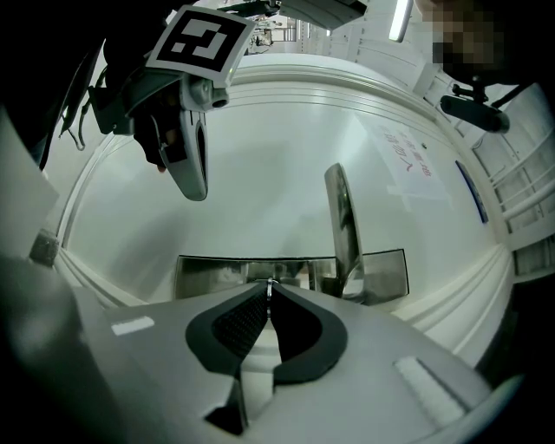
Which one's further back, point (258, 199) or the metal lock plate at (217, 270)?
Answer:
point (258, 199)
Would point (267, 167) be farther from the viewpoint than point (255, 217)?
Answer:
yep
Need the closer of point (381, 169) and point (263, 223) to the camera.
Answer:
point (263, 223)
